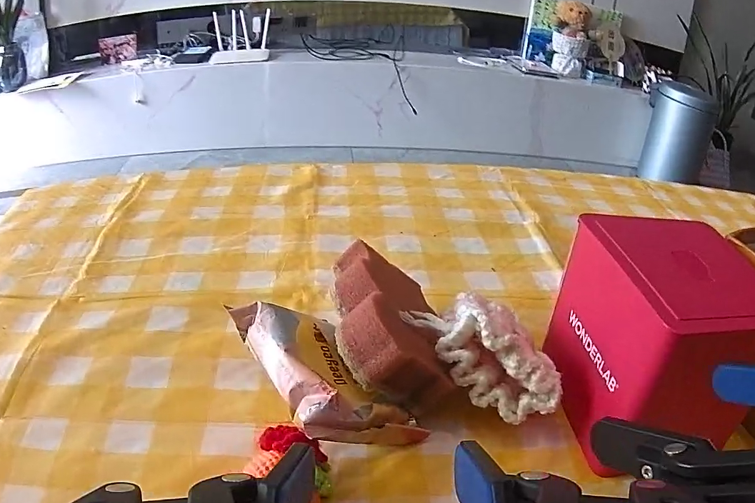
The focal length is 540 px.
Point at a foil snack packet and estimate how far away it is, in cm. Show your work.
Position in the image: (293, 345)
Edge pixels: (251, 304), (376, 443)
Size in pixels = √((376 - 251)² + (443 - 304)²) = 187 px
Real size ≈ 11.0 cm
Distance = focal length · real size / size in pixels = 540 · 11.0 / 187 = 31.8 cm
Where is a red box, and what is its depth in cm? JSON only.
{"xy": [658, 300], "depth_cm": 23.9}
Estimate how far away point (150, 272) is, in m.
0.42
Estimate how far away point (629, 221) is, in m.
0.30
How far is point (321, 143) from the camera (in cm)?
164.2
